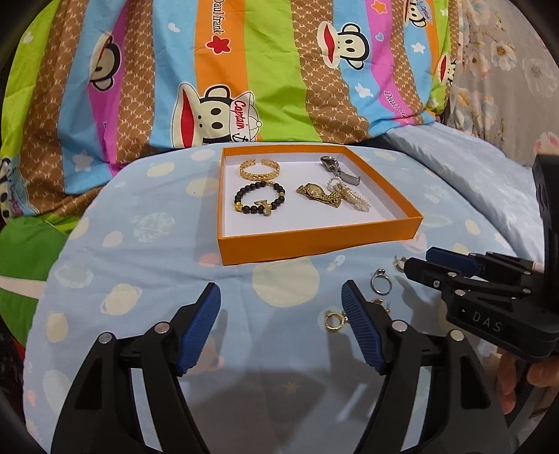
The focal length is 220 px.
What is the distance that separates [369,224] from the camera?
0.595 feet

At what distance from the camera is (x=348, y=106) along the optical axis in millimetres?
511

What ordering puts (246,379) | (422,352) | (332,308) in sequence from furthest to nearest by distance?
(332,308) → (246,379) → (422,352)

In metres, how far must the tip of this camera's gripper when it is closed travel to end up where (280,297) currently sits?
0.033

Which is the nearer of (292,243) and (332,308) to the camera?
(332,308)

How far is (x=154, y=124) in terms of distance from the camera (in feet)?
1.328

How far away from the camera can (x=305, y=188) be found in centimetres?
26.1

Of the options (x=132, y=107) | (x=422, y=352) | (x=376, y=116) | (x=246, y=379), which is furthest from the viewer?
(x=376, y=116)

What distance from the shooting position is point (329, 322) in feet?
0.466

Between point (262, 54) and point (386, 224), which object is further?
point (262, 54)

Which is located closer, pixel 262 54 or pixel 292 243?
pixel 292 243

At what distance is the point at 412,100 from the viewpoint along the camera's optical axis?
57.8 cm

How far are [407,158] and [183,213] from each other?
0.479m

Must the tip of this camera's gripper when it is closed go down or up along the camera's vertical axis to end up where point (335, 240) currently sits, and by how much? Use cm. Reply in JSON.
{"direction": "up", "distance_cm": 2.3}

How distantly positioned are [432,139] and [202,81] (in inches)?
25.05

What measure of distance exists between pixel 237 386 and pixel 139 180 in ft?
1.066

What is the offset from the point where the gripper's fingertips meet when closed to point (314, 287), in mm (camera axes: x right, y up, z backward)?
(29, -14, -34)

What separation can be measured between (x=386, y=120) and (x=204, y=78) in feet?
1.626

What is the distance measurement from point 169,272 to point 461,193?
49.6 cm

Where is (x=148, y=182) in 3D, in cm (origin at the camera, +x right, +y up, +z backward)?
(-20.2, 6.8, -28.5)

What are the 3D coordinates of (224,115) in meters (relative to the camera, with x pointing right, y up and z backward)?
(-0.124, 0.253, -0.434)

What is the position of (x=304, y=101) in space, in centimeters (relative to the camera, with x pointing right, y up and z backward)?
(6.6, 32.5, -48.6)

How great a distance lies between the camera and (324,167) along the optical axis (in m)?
0.334

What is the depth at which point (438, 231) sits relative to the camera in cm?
22.4

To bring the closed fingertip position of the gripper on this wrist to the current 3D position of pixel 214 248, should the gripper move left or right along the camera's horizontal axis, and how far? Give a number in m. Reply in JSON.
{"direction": "left", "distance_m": 0.060}

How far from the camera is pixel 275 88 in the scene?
452mm

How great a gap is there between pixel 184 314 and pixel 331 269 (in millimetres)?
129
